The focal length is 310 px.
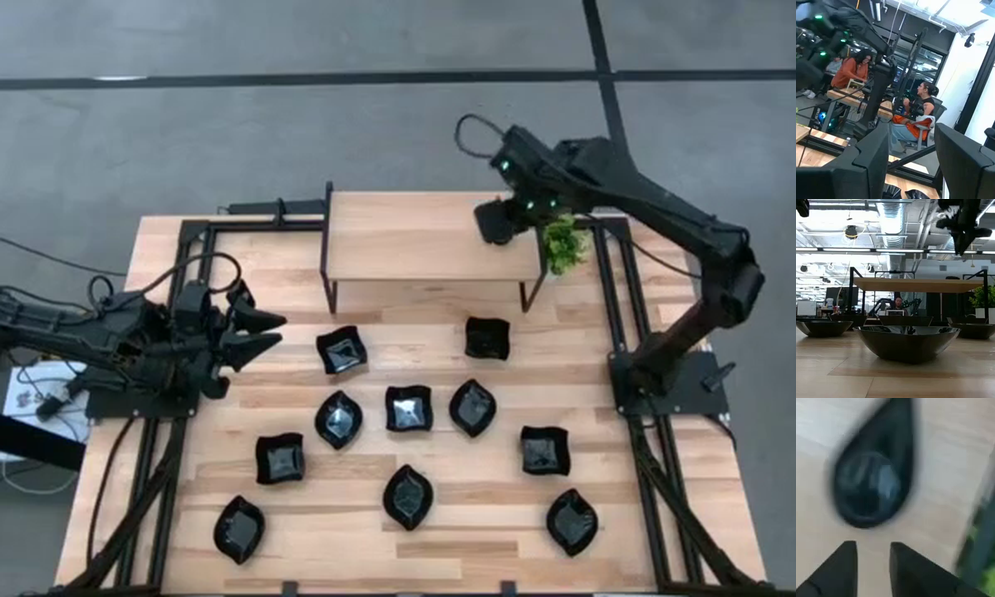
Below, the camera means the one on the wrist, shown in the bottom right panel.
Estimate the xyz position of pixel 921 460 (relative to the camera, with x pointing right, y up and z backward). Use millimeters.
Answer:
(16, 24, -211)

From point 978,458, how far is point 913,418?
57 millimetres

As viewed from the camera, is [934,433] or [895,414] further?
[934,433]

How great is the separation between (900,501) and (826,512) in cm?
5.1

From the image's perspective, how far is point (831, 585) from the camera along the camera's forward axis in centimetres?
7.0

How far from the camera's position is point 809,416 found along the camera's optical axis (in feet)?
0.661

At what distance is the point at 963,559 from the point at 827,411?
133 millimetres

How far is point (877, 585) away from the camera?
20.2cm

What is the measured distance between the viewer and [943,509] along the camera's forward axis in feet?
0.693

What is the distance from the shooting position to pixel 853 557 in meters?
0.092

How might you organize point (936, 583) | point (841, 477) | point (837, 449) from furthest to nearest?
point (837, 449) → point (841, 477) → point (936, 583)

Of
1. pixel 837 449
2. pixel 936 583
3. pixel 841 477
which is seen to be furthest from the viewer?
pixel 837 449

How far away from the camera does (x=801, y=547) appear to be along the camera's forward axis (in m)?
0.197

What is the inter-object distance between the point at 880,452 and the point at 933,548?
0.073 metres

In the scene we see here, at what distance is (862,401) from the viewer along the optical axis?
0.206 meters

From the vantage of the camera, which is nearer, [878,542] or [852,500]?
[852,500]

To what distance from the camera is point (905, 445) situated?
0.184 m

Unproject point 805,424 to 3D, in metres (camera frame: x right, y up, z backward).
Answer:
(-0.061, 0.049, -0.201)

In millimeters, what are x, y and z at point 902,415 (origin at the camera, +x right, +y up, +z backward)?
(3, 47, -183)

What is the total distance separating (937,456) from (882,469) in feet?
0.158

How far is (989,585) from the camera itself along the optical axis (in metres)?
0.213

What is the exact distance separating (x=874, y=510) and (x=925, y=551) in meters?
0.050

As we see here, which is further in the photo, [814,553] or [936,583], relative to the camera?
[814,553]
